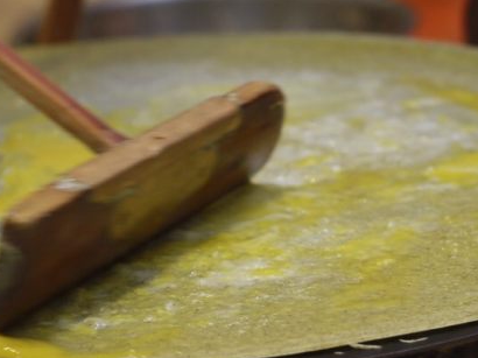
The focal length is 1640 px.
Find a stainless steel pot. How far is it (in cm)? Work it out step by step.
Position in the image: (243, 8)
Edges: (19, 33), (403, 5)
Span in pixels = √((403 - 19)² + (33 - 5)²) = 385 px
Physical span ≈ 26.5 cm
Depth = focal length · physical span / span in pixels = 1640 · 26.5 / 385 = 112.9 cm
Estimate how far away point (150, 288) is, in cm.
57.3
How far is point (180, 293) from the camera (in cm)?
56.7
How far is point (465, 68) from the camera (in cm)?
79.7
